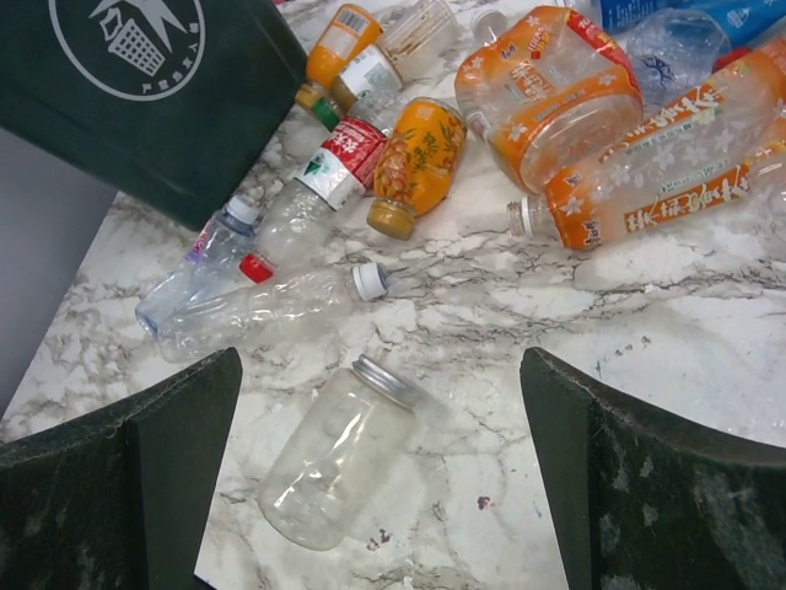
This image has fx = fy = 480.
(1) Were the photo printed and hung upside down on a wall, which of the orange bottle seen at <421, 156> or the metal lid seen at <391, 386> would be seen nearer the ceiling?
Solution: The metal lid.
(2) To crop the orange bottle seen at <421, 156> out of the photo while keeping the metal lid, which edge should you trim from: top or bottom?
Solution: Top.
